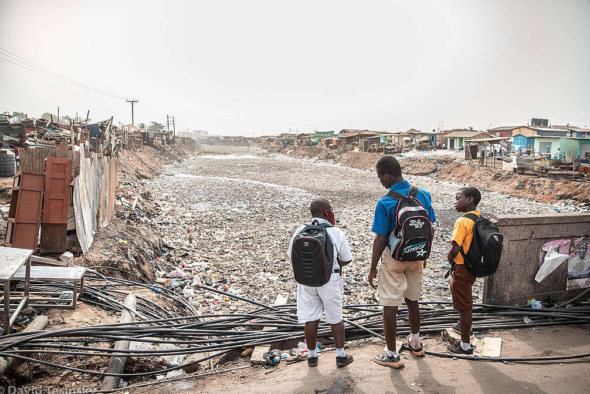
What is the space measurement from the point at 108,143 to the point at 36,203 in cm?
531

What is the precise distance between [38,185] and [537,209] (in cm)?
1494

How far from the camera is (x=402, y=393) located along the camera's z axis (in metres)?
2.61

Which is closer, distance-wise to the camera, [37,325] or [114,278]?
[37,325]

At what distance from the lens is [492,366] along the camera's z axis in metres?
2.96

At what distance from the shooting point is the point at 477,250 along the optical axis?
9.93 feet

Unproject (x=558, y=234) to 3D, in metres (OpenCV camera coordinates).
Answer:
(2.77, 0.39, 3.97)

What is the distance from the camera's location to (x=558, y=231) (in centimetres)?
396

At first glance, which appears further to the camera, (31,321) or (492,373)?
(31,321)

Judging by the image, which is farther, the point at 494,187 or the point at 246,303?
the point at 494,187

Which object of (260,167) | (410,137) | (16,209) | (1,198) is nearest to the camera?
(16,209)

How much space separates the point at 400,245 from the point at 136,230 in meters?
7.13

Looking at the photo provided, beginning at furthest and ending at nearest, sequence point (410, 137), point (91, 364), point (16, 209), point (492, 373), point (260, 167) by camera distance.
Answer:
point (410, 137), point (260, 167), point (16, 209), point (91, 364), point (492, 373)

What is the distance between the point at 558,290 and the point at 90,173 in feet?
24.2

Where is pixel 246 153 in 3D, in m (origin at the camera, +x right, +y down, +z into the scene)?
(-7.24, -6.43, 56.07)

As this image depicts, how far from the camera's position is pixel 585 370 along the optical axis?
283 centimetres

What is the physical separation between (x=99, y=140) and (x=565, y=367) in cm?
1179

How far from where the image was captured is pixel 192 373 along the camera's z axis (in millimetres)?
3508

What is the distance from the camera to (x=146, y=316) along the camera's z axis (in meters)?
4.45

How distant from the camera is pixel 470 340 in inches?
127

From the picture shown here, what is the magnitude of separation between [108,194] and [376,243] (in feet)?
24.2

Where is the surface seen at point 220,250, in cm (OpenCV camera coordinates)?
(-167, 120, 852)

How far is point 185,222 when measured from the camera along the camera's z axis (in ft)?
36.0
